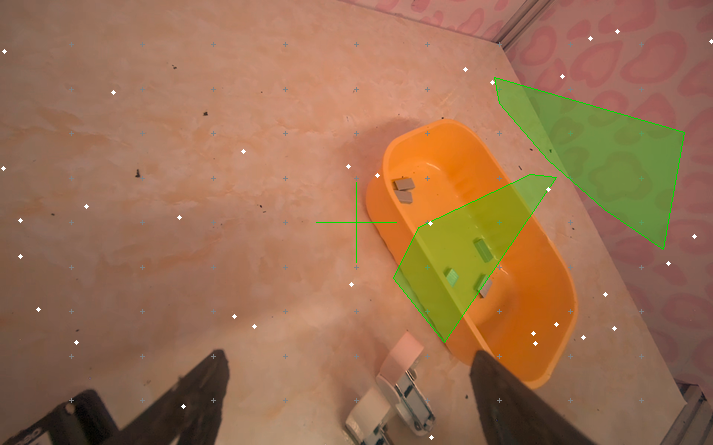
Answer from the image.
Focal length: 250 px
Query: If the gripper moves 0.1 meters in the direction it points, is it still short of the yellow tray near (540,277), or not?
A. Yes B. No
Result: A
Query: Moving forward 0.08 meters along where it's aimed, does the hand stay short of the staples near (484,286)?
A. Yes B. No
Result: A
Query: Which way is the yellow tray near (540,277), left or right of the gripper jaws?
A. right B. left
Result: A
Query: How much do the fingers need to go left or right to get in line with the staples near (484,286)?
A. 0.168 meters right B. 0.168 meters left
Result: A
